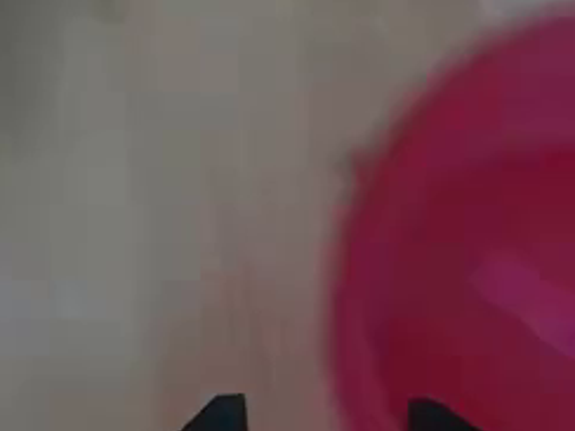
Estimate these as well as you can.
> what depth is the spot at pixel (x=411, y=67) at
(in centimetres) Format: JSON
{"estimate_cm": 18.8}
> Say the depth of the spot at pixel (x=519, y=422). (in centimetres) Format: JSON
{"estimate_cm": 17.7}
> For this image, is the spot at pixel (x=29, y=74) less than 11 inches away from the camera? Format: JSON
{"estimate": true}
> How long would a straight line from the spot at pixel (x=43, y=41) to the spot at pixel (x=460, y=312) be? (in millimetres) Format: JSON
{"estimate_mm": 116}
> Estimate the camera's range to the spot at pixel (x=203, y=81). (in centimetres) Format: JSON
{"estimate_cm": 18.4}
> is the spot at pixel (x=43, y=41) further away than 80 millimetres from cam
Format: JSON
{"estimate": true}
